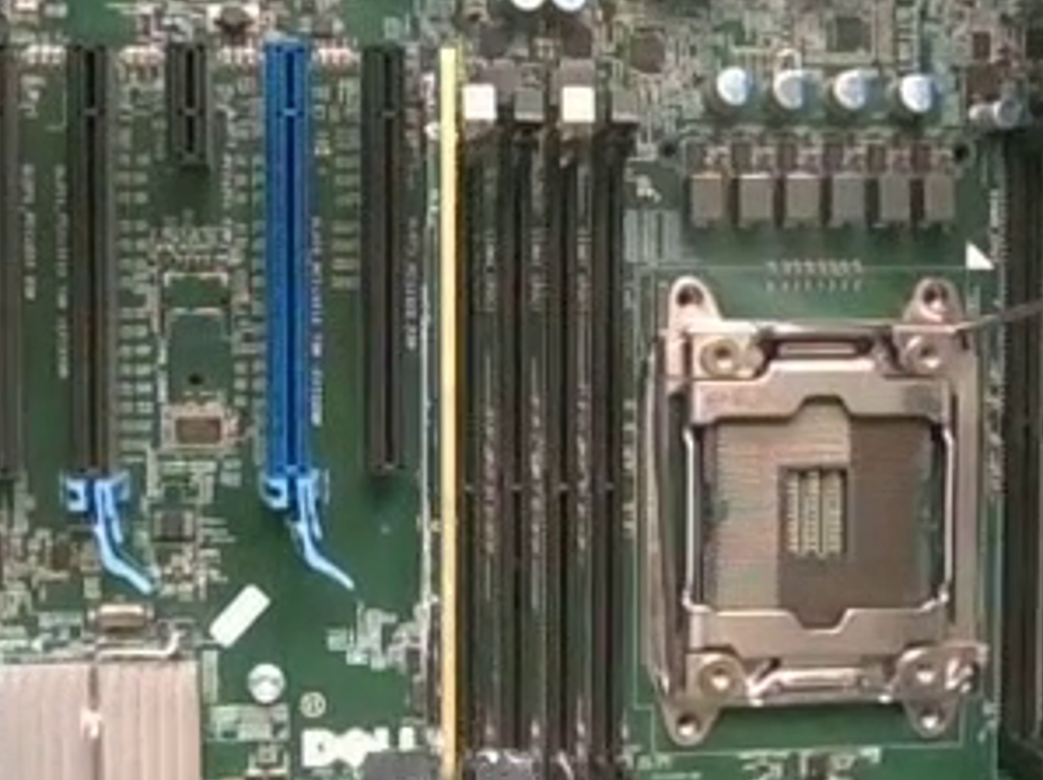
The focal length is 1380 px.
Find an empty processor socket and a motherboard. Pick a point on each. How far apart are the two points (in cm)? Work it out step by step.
Empty processor socket: pixel (813, 505), depth ~ 30.4 cm
Motherboard: pixel (194, 190), depth ~ 29.5 cm
Difference in the image plane ~ 15.2 cm
Depth difference = 30.4 - 29.5 = 0.9 cm
Straight-line distance = sqrt(difference in the image plane**2 + depth difference**2) = sqrt(15.2**2 + 0.9**2) = 15.2 cm
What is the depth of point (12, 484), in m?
0.29
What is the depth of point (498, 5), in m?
0.30
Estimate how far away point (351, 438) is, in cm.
29.9
